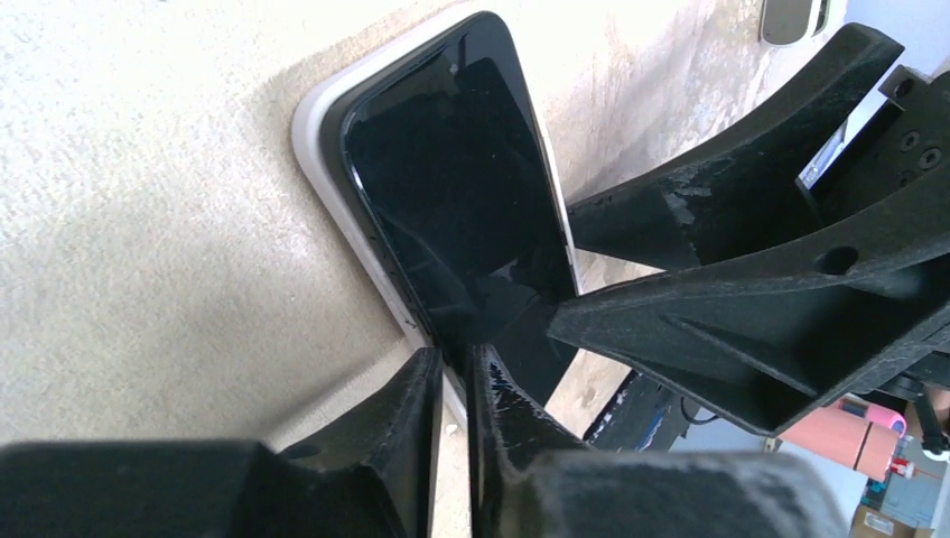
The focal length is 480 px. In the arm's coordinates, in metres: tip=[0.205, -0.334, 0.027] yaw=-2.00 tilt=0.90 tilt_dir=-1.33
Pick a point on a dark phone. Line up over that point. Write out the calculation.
Dark phone: at (430, 139)
Spot straight below the gripper: (415, 334)
Error right in the image: about -0.005 m (measured in the arm's xy plane; from this camera angle, the point appears right of the landing spot)
Error up in the image: about 0.064 m
Image right, in the arm's axes = (cos(yaw), sin(yaw)) = (cos(-2.00), sin(-2.00)) = (-0.416, -0.909)
Image up, in the arm's axes = (-sin(yaw), cos(yaw)) = (0.909, -0.416)
Move = error right * image right + error up * image up = -0.005 * (-0.416, -0.909) + 0.064 * (0.909, -0.416) = (0.060, -0.022) m
New position = tip + move = (0.205, -0.334) + (0.060, -0.022) = (0.265, -0.356) m
Distance to move = sqrt(0.060^2 + (-0.022)^2) = 0.064 m
Already lined up (within 0.02 m)? 0.064 >= 0.02, so no
